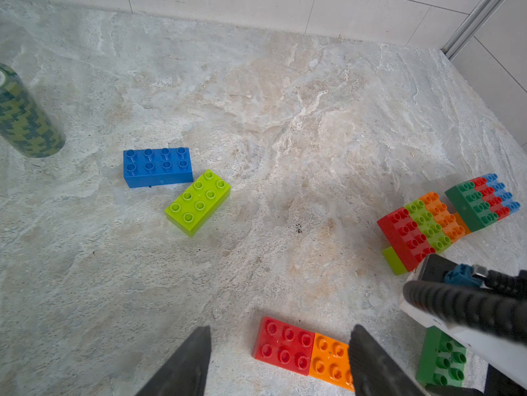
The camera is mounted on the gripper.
Nudging the blue brick at (158, 167) so it sits further from the image's vertical centre line means moving it which way, left or right?
[1] right
[2] left

2

From the camera's view, a person staring at the glossy orange brick at (329, 369) hears 'look at the lime brick at (195, 205)'. Which way do they turn, left or right?
[1] right
[2] left

2

If I push the blue brick at (158, 167) from its right side, will it move toward the centre or away from the centre of the photo?
[1] away from the centre
[2] toward the centre

1

Which horizontal direction in the image must a gripper holding the lime brick at (195, 205) go to deliver it to the glossy orange brick at (329, 369), left or right?
[1] right
[2] left

1

